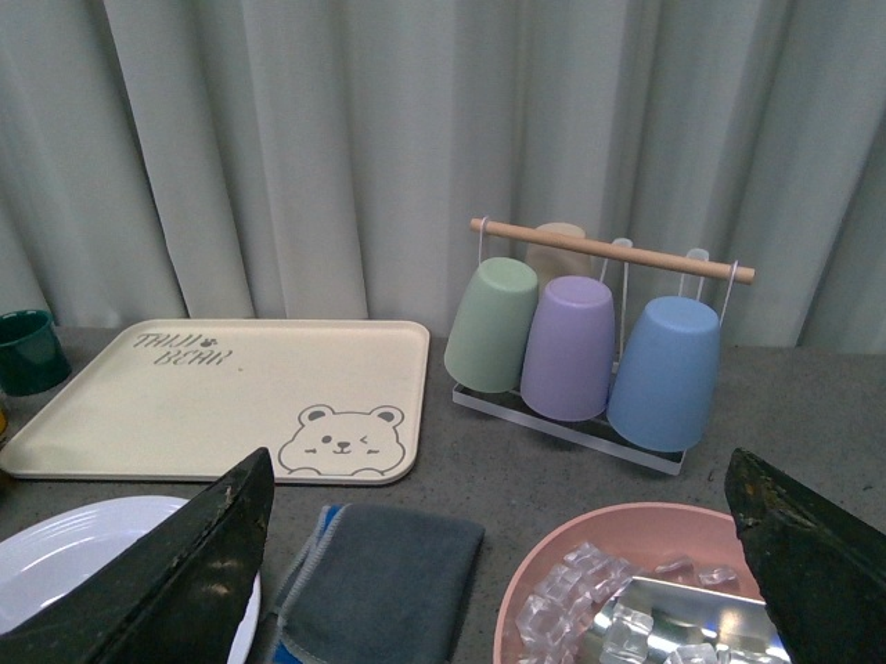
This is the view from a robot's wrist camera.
From fingertips to the cup rack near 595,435, what's the distance?
a: 17.0 in b: 8.8 in c: 32.5 in
Answer: a
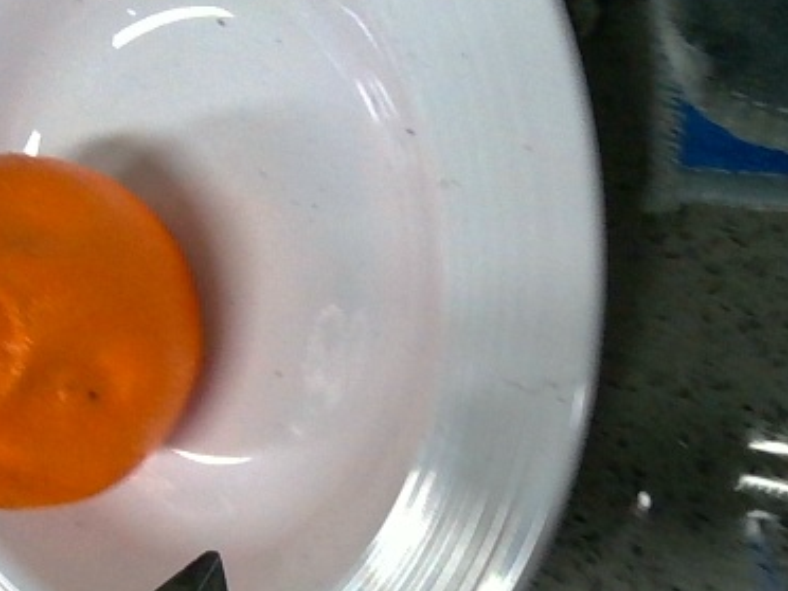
From fingertips to the orange, what's the distance?
a: 4.4 in b: 2.3 in c: 8.4 in
Answer: a
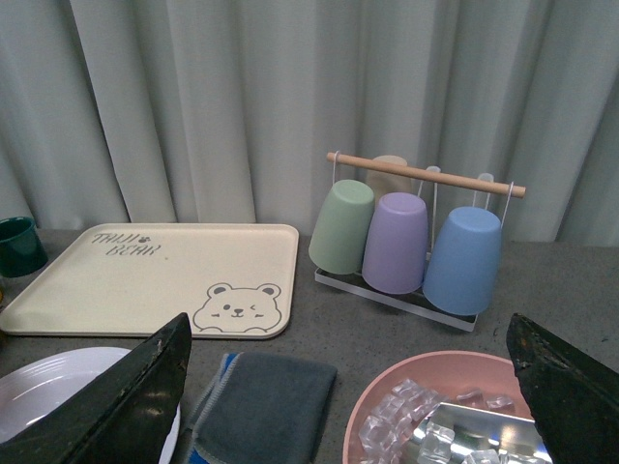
From fingertips to the cup rack near 413,304, what's the distance?
a: 48.4 in b: 16.9 in c: 81.9 in d: 28.6 in
Answer: b
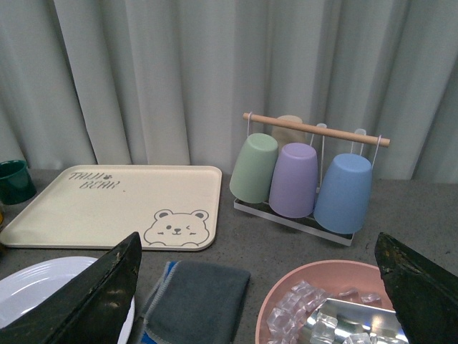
From fingertips to the cup rack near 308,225, what's the distance?
a: 11.4 in b: 17.0 in
Answer: b
